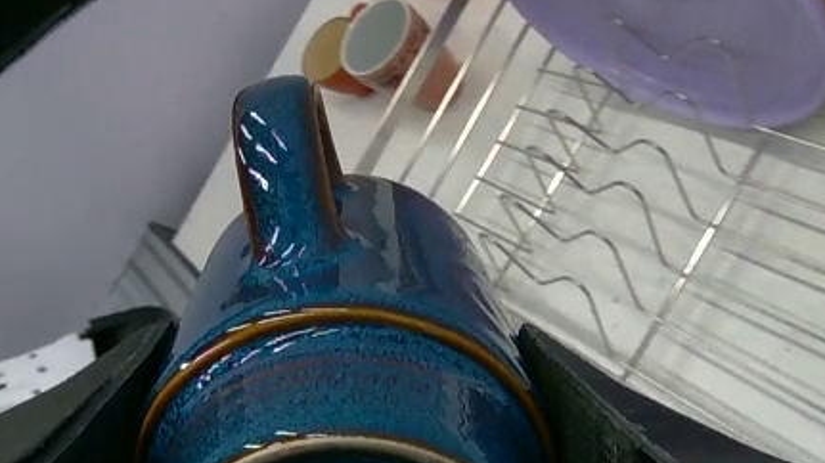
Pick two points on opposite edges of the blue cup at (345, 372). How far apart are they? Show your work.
Real size ≈ 5.1 cm
Edge pixels: (163, 372), (523, 372)
Size in the image = 523 − 163 = 360 px
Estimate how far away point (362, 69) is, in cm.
57.2
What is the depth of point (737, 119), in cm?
41.6
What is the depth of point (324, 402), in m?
0.09
